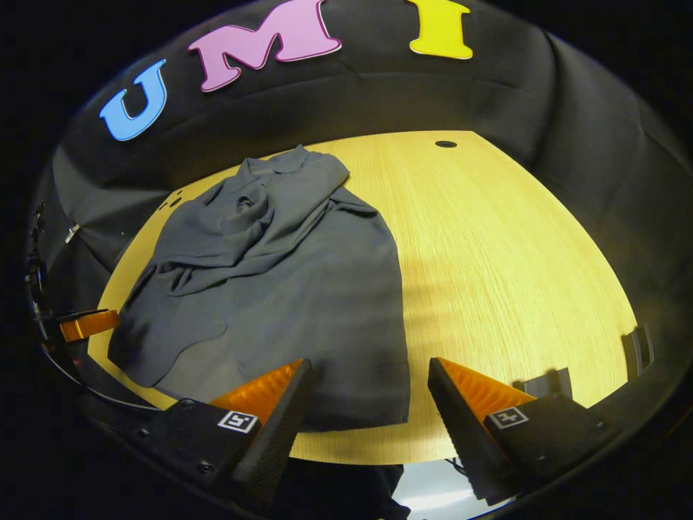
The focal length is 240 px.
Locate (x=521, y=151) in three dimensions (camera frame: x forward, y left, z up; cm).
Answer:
(47.3, -51.7, 38.2)

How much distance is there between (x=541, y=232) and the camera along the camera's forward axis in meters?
0.237

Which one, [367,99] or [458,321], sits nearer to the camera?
[458,321]

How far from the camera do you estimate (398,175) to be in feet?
1.307

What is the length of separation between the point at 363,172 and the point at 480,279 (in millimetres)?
325

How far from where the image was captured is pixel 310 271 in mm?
274

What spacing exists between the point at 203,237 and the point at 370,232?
0.294 meters

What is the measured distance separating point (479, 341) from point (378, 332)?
0.313 ft

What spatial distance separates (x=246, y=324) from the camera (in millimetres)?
235

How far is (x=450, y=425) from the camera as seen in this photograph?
0.078 metres

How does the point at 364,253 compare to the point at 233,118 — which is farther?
the point at 233,118

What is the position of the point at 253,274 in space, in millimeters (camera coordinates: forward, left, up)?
(290, 125, -21)

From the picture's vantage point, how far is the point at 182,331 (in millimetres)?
239

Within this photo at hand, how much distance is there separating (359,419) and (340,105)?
0.686 meters

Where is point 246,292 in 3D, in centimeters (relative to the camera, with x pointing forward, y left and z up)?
(26.9, 12.6, -4.5)

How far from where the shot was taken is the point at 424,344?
0.185 metres

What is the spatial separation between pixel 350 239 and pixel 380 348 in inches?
6.36

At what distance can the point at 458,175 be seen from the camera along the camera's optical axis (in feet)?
1.198

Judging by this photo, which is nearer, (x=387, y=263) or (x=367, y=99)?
(x=387, y=263)

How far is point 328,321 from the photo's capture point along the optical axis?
221 mm

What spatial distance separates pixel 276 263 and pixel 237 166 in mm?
567

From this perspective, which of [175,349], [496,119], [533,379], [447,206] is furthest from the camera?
[496,119]

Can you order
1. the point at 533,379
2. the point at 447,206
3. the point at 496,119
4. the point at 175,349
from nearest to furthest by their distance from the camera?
1. the point at 533,379
2. the point at 175,349
3. the point at 447,206
4. the point at 496,119
